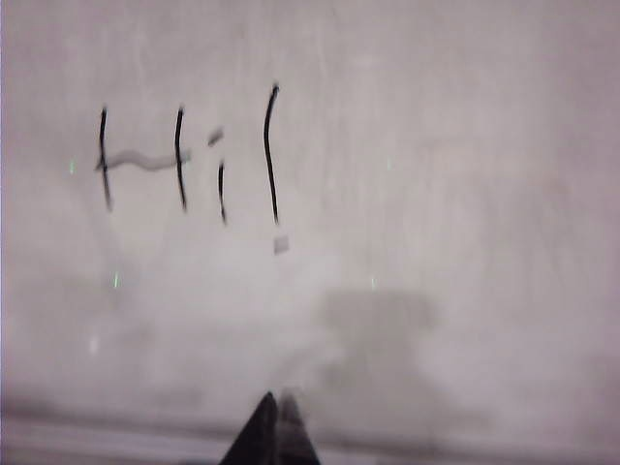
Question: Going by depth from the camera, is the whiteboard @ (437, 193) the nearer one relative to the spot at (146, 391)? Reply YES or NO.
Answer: YES

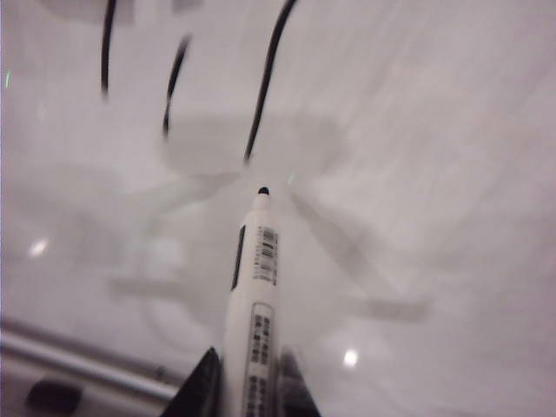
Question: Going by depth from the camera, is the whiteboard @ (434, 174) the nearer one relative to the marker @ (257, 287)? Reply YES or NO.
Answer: NO

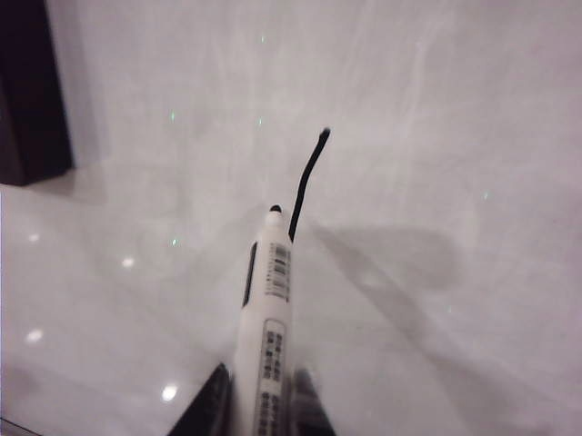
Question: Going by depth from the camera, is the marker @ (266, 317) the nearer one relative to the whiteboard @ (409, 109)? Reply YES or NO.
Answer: YES

